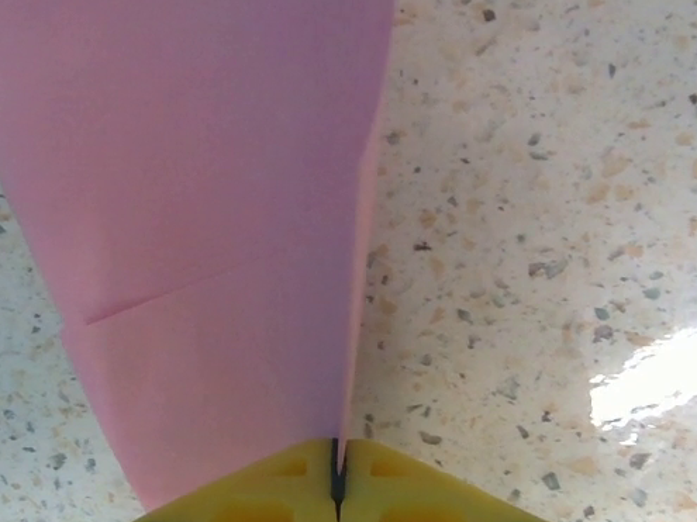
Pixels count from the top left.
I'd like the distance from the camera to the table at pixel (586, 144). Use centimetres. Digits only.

9.3

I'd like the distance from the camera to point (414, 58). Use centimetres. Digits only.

9.6

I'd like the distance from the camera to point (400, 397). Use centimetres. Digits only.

10.3

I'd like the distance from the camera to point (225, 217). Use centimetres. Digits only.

10.5

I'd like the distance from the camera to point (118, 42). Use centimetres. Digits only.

10.4

